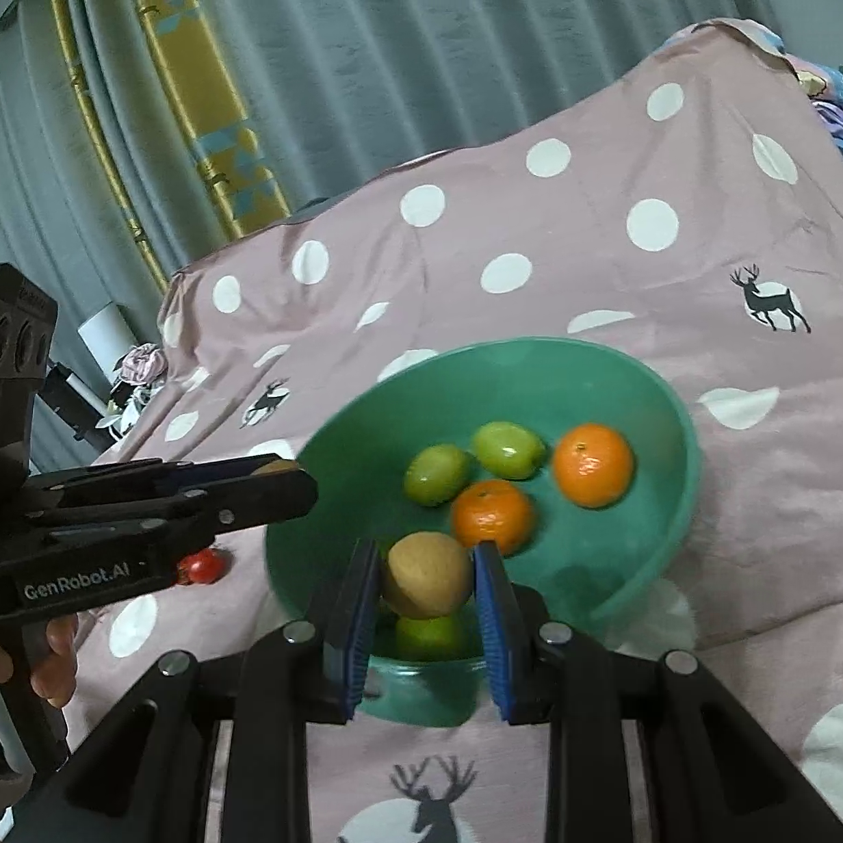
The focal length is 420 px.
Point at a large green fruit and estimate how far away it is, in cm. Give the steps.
Location: (506, 449)
Endpoints: (474, 434), (539, 466)
Size in the image = √((539 - 474)² + (466 - 434)²) = 72 px
Actual size ≈ 4.7 cm
Depth = focal length × actual size / size in the image = 420 × 4.7 / 72 = 27.4 cm
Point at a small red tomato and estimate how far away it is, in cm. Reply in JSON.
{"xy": [206, 566], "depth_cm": 28.4}
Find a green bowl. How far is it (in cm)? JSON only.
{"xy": [593, 563], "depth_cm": 19.9}
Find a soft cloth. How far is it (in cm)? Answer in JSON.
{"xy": [685, 220], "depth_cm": 37.0}
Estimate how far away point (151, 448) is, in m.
0.55
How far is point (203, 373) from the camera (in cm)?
69.9
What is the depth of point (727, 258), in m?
0.34
